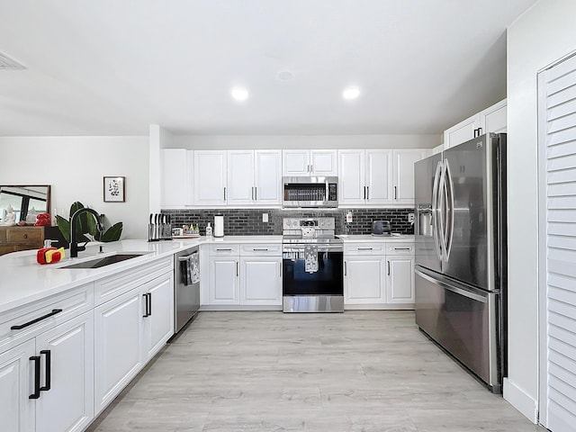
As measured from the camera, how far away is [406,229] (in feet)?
16.8

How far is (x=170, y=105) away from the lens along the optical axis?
3834 mm

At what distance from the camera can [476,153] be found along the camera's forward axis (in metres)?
2.44

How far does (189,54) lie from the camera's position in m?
2.71

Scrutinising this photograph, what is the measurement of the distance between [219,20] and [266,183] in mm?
2661

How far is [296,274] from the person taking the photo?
4.32m

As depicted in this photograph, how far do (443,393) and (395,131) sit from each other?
3656mm

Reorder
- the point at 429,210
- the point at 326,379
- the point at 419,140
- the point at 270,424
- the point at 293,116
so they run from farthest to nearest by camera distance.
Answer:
the point at 419,140
the point at 293,116
the point at 429,210
the point at 326,379
the point at 270,424

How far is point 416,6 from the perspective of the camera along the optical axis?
2113 mm

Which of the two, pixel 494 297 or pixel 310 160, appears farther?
pixel 310 160

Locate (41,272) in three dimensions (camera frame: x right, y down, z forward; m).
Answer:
(-1.37, 0.31, 1.89)

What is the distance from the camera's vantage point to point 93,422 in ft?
6.61

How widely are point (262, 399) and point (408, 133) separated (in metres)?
4.25

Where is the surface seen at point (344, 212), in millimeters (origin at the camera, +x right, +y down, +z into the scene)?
(848, -48, 5113)

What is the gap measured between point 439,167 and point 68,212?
5408 millimetres

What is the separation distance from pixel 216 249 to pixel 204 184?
99 cm

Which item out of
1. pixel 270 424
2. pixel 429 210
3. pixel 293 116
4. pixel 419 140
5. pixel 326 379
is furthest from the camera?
pixel 419 140

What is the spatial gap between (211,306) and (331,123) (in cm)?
288

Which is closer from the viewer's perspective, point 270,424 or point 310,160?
point 270,424

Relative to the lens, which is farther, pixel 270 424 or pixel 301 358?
pixel 301 358

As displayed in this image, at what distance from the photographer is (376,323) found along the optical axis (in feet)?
12.8

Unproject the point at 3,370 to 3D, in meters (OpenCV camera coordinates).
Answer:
(-1.05, 0.57, 1.25)

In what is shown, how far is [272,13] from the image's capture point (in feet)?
7.23
